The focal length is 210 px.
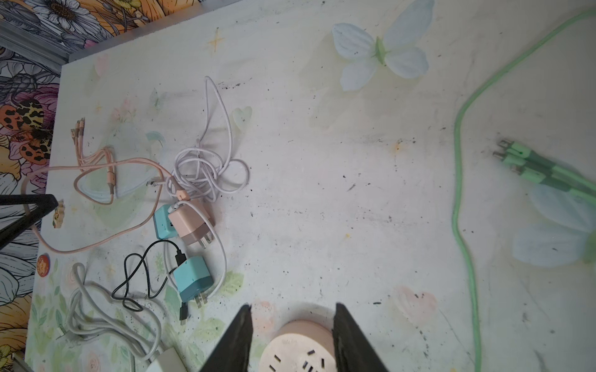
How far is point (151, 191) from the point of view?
14.44 inches

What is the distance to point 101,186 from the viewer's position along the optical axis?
42.8 centimetres

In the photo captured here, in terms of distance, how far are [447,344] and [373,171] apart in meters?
0.165

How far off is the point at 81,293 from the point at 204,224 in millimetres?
361

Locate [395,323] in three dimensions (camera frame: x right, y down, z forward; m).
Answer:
(0.103, 0.118, 0.208)

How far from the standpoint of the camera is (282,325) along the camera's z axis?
25.4 cm

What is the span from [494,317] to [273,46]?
36.9 centimetres

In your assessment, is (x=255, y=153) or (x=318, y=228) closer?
(x=318, y=228)

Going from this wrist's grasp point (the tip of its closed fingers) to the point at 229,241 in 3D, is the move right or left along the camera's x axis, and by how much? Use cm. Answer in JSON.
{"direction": "left", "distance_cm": 8.7}

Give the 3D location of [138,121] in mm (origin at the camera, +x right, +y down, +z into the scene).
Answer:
(-290, -134, 394)

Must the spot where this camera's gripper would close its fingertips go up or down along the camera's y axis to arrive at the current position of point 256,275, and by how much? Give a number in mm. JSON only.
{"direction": "down", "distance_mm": 46}

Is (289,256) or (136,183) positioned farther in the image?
(136,183)

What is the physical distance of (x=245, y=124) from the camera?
0.296 meters

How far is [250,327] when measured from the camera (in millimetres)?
83

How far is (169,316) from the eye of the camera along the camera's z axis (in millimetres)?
329

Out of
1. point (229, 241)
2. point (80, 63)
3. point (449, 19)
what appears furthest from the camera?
point (80, 63)

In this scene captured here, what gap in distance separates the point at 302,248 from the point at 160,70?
0.397 m

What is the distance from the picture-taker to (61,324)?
45.4cm

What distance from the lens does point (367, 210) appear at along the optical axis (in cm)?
22.5

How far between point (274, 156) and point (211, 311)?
0.222 metres

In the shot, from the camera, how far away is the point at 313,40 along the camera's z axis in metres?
0.264

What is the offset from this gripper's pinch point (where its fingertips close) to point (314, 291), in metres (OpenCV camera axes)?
(0.027, 0.053, 0.147)

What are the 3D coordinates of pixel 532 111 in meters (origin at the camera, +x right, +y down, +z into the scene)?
(0.206, -0.069, 0.179)

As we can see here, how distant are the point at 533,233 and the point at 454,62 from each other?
0.523 feet

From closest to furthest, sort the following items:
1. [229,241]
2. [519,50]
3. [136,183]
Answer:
[519,50]
[229,241]
[136,183]

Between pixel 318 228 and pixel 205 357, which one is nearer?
pixel 318 228

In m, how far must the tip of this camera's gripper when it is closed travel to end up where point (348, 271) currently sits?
0.150
